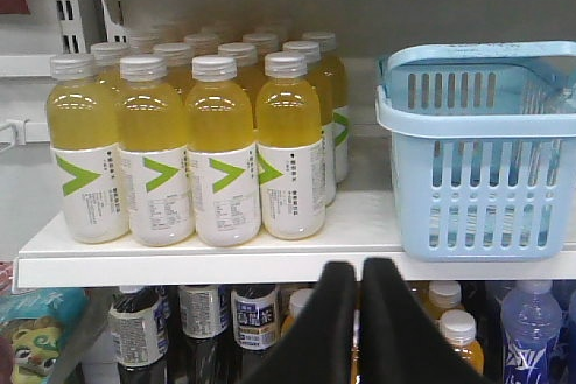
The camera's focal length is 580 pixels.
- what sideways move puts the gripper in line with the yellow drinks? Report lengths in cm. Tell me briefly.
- Best guess: 12.0 centimeters to the left.
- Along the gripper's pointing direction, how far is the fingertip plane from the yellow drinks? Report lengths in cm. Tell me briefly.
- Around 40.2 centimeters forward.
